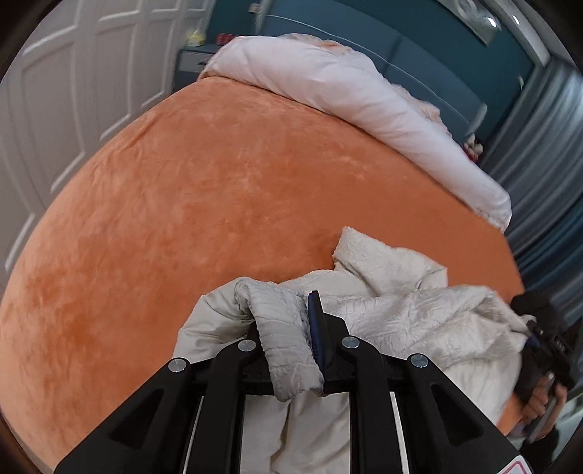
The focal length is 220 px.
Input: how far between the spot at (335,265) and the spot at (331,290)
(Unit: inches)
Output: About 1.8 in
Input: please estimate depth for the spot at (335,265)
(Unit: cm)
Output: About 30.7 cm
